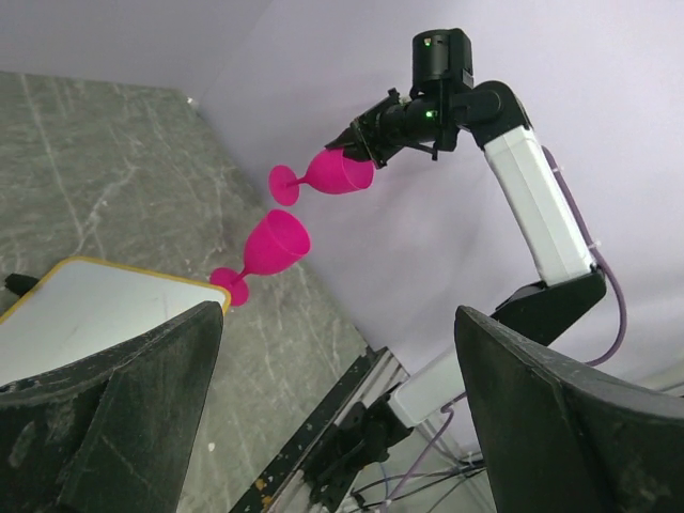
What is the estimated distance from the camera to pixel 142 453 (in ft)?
0.326

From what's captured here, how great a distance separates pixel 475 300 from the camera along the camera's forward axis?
2.687 ft

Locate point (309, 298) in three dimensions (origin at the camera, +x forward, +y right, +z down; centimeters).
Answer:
(84.2, -6.3, 7.9)

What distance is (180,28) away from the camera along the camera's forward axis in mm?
756

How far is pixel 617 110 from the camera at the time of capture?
25.59 inches

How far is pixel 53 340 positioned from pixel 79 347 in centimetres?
2.8

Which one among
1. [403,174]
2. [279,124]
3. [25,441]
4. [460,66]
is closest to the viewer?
[25,441]

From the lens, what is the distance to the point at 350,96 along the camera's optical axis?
815mm

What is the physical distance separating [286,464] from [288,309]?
0.269 m

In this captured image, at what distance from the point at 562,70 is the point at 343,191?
0.403 meters

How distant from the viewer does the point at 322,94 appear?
0.838 meters

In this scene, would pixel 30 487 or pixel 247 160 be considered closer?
pixel 30 487

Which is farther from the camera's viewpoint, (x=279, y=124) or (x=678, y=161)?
(x=279, y=124)

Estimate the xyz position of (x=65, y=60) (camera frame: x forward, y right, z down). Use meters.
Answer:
(0.677, -0.451, -0.326)

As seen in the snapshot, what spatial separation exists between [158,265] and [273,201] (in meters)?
0.372

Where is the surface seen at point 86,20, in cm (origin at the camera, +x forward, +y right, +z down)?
(63.7, -39.2, -36.7)

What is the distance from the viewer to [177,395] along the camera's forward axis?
0.120 metres

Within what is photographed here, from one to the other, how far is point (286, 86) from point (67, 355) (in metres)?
0.663

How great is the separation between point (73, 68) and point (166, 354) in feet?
2.612

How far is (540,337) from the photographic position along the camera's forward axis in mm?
463

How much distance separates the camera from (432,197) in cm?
80.0

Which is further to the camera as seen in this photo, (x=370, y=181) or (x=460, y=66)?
(x=370, y=181)

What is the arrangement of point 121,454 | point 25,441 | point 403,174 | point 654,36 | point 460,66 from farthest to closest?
point 403,174 > point 654,36 > point 460,66 > point 121,454 > point 25,441
